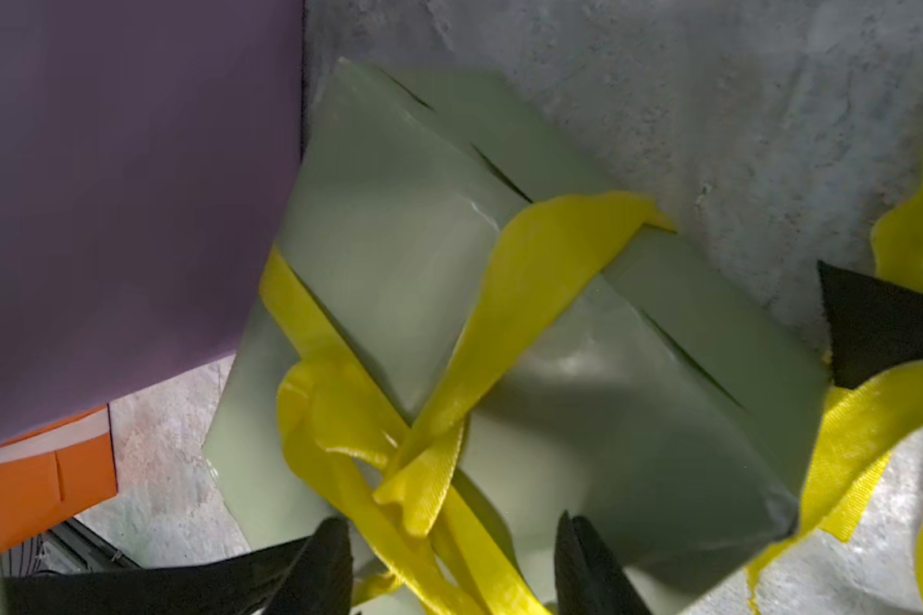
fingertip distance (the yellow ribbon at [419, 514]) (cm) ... 2
